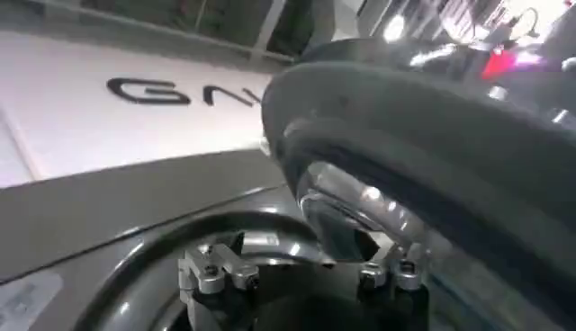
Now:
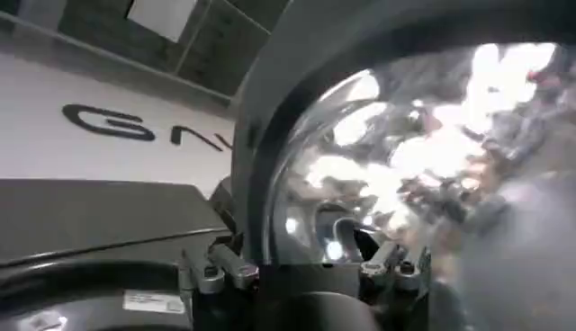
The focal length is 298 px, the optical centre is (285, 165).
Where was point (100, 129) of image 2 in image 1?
[142, 100]
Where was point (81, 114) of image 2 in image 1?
[123, 87]
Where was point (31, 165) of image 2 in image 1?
[97, 139]
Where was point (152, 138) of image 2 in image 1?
[188, 101]
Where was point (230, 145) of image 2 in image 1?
[259, 98]
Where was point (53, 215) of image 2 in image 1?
[179, 184]
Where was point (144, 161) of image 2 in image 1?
[186, 124]
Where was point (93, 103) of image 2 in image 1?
[131, 74]
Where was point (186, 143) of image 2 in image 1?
[218, 102]
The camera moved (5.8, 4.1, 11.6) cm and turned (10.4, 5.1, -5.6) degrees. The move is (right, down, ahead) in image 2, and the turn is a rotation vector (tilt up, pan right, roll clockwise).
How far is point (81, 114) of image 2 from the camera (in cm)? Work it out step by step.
In image 1: (123, 87)
Lens distortion: small
Without the rotation = (123, 87) rotated by (-10.4, -5.1, 5.6) degrees = (100, 123)
Disparity in x = 100 - 81 = 19 px
Pixels from centre = 100 - 285 = -185 px
Depth = (focal length * move right - pixels from centre * move ahead) / disparity = (298 * 5.8 - (-185) * 11.6) / 19 = (1728.4 - (-2146)) / 19 = 3874.4 / 19 = 203.9 cm
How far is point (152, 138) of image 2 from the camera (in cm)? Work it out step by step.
In image 1: (188, 101)
Lens distortion: small
Without the rotation = (188, 101) rotated by (-10.4, -5.1, 5.6) degrees = (165, 144)
Disparity in x = 165 - 152 = 13 px
Pixels from centre = 165 - 285 = -120 px
Depth = (focal length * move right - pixels from centre * move ahead) / disparity = (298 * 5.8 - (-120) * 11.6) / 13 = (1728.4 - (-1392)) / 13 = 3120.4 / 13 = 240.0 cm
